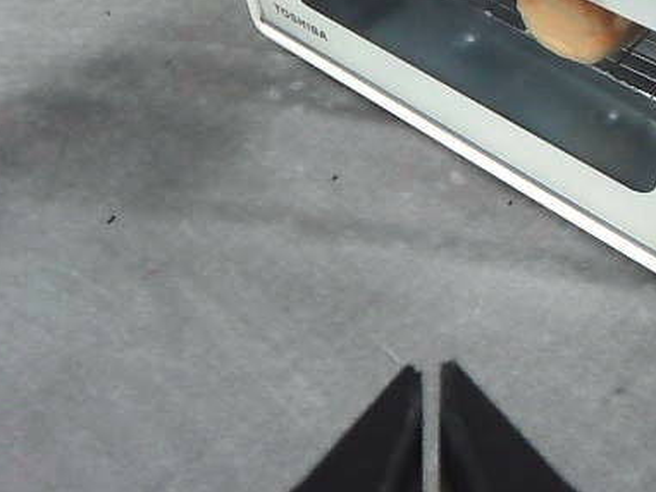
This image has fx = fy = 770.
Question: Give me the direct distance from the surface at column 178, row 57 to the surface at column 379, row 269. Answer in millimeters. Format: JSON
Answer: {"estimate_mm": 208}

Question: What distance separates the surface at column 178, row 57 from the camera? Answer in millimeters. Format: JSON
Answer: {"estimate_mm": 506}

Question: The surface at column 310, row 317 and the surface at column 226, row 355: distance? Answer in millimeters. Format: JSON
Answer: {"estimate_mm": 44}

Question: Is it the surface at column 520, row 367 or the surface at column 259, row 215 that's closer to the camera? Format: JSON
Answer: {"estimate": "surface at column 520, row 367"}

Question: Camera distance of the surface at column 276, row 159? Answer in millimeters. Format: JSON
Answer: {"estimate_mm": 450}

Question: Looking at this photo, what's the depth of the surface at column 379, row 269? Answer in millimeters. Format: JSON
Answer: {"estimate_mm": 401}

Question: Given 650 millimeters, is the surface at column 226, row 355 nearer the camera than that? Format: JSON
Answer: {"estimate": true}

